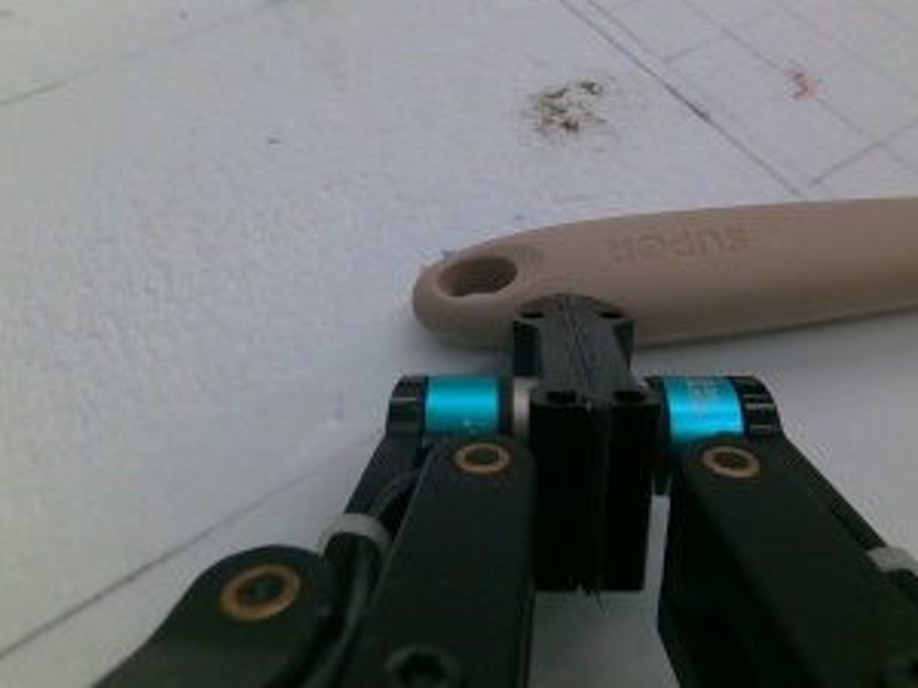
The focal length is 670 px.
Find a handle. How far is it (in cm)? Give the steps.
Position in the image: (742, 267)
Opposite edges: (778, 206), (788, 322)
Apparent size = sqrt((788 - 778)^2 + (322 - 206)^2) = 116 px
Physical size ≈ 1.7 cm
Distance from the camera = focal length * physical size / apparent size = 670 * 1.7 / 116 = 9.8 cm
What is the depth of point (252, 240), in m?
0.133
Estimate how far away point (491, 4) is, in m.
0.174
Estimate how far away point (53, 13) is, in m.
0.176
